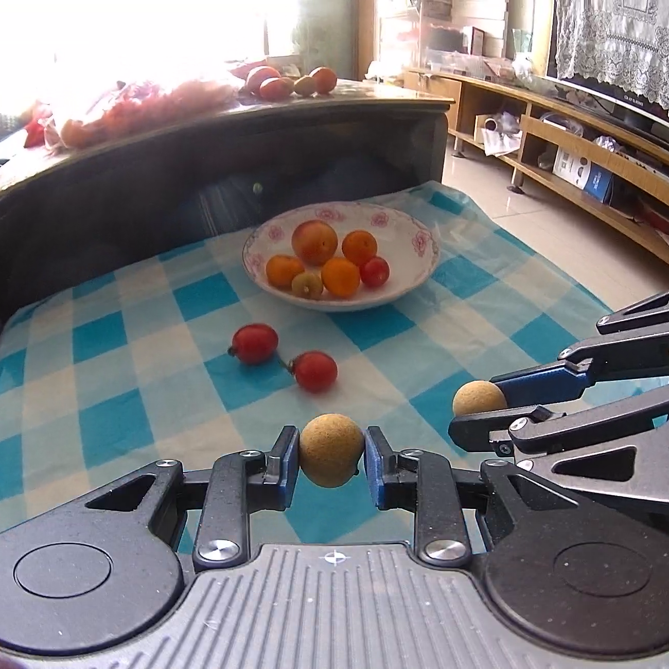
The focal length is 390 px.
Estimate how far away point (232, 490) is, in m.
0.084
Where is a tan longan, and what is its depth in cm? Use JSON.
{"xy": [331, 450], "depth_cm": 14.0}
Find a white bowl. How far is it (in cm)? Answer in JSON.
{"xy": [412, 242], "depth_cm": 37.4}
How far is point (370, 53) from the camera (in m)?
2.124
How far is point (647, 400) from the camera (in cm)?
8.5
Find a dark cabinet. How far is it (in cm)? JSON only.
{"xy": [181, 170], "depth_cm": 35.2}
